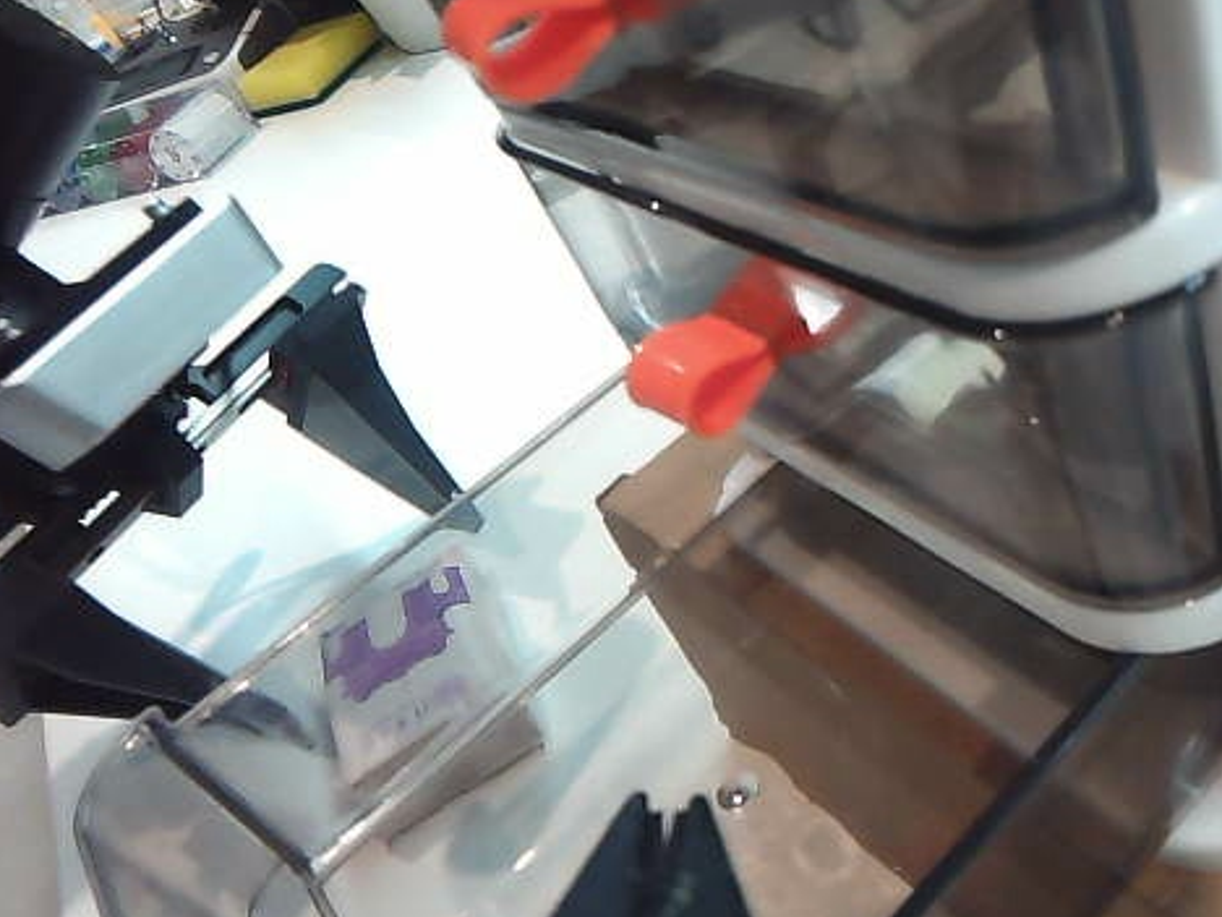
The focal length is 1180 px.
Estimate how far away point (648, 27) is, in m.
0.131
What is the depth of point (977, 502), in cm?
14.5
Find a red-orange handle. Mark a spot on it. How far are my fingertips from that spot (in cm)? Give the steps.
Where the fingertips would meet: pixel (671, 845), depth ≈ 9.6 cm
Red-orange handle: pixel (533, 35), depth ≈ 12.7 cm
Ahead = object depth − fingertip depth = 12.7 − 9.6 = 3.1 cm
Right of the fingertips ≈ -1.8 cm
Down from the fingertips ≈ -7.4 cm
Distance = √(ahead² + right² + down²) = √(3.1² + (-1.8)² + (-7.4)²) = 8.2 cm
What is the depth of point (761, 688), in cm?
26.6
